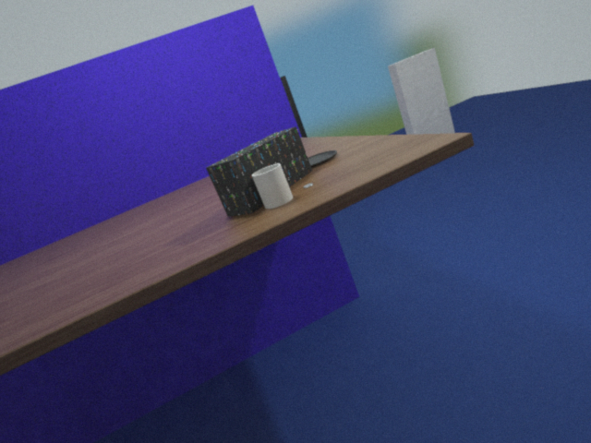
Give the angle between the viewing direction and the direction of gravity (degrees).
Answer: 72
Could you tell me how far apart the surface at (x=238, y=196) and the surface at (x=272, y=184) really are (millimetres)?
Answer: 89
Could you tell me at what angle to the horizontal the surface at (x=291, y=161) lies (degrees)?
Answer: 90
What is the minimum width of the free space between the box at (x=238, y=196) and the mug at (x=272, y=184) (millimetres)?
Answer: 8
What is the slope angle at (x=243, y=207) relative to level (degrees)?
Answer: 90
